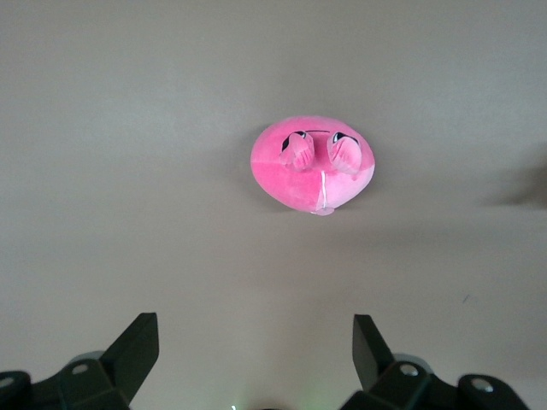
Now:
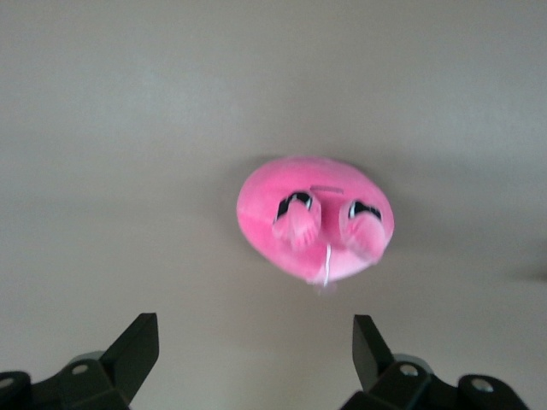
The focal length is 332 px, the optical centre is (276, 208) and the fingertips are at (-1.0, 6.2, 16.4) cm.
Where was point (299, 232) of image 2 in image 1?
[298, 153]
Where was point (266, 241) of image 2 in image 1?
[275, 180]
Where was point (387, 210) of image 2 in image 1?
[366, 147]
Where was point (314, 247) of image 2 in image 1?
[311, 175]
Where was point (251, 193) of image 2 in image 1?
[261, 146]
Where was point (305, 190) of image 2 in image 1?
[301, 130]
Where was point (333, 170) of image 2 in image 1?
[321, 119]
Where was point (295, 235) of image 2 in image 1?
[295, 156]
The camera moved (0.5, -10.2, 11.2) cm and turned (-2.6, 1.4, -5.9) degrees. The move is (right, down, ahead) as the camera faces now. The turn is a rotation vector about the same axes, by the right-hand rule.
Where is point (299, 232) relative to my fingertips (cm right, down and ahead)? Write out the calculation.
In image 1: (298, 153)
Lens distortion: small
With the camera's turn undone = (298, 153) rotated by (2.6, -1.4, 5.9) degrees = (296, 140)
Disparity in y = 140 - 232 = -92 px
Pixels from centre = 140 - 208 = -68 px
Depth = (focal length × move down - pixels from centre × move ahead) / disparity = (332 × (-10.2) - (-68) × 11.2) / (-92) = (-3386.4 - (-761.6)) / (-92) = -2624.8 / (-92) = 28.5 cm
Right of the camera = (x - centre x) × depth / focal length = (299 - 276) × 28.5 / 332 = 2.0 cm
Down from the camera = (y - centre y) × depth / focal length = (232 - 208) × 28.5 / 332 = 2.1 cm
From the fingertips = (right, down, depth) - fingertips = (2.0, 2.1, 28.5) - (-1.0, 6.2, 16.4) = (3.0, -4.1, 12.1) cm
Between the fingers? no
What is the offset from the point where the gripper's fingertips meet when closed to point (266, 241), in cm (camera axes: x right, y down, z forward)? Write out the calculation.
In image 1: (275, 180)
Lens distortion: small
With the camera's turn undone = (275, 180) rotated by (2.6, -1.4, 5.9) degrees = (271, 164)
Disparity in y = 164 - 241 = -77 px
Pixels from centre = 164 - 208 = -44 px
Depth = (focal length × move down - pixels from centre × move ahead) / disparity = (332 × (-10.2) - (-44) × 11.2) / (-77) = (-3386.4 - (-492.8)) / (-77) = -2893.6 / (-77) = 37.6 cm
Right of the camera = (x - centre x) × depth / focal length = (266 - 276) × 37.6 / 332 = -1.1 cm
Down from the camera = (y - centre y) × depth / focal length = (241 - 208) × 37.6 / 332 = 3.7 cm
From the fingertips = (right, down, depth) - fingertips = (-1.1, 3.7, 37.6) - (-1.0, 6.2, 16.4) = (-0.1, -2.5, 21.2) cm
Between the fingers? no
